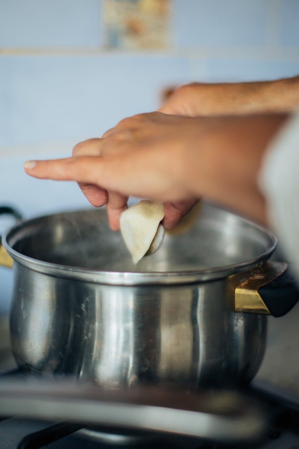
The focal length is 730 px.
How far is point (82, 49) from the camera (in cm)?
84.8
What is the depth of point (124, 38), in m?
0.89
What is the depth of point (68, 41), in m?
0.83
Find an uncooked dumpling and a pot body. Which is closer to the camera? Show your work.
Uncooked dumpling: at (142, 228), depth ≈ 64.1 cm
Pot body: at (134, 331), depth ≈ 55.9 cm
Comparison: 55.9 < 64.1
Closer to the camera: pot body
